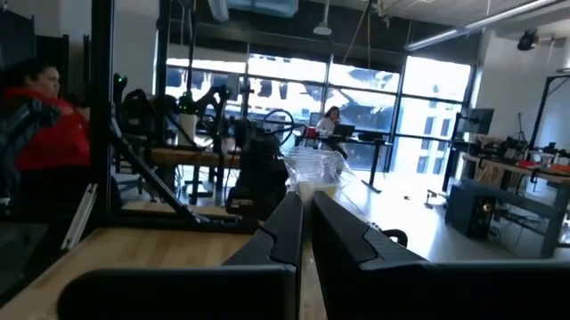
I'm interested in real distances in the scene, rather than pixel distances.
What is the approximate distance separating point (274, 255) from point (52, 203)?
876 millimetres

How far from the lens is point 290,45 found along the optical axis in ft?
14.62

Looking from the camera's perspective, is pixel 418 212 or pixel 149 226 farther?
pixel 418 212

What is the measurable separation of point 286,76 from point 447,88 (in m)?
2.60

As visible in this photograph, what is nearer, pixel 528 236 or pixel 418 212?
pixel 528 236

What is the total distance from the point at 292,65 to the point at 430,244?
124.42 inches

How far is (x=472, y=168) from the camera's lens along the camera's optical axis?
3.64 meters

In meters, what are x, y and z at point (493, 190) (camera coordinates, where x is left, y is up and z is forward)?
(-2.169, -0.348, 2.952)

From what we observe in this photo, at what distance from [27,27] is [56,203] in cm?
301.1

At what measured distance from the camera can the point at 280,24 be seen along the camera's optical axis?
4.38 meters

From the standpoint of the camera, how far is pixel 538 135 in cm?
348.9

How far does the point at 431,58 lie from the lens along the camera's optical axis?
453.7 cm

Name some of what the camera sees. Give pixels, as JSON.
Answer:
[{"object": "crinkled clear wrapper", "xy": [311, 171]}]

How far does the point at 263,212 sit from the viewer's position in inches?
22.27

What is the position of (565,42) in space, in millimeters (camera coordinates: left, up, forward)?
(-4037, 1648, 4097)

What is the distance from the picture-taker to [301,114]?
466.9cm

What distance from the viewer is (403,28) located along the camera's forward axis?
445.1cm

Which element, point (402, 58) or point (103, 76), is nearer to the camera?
point (103, 76)
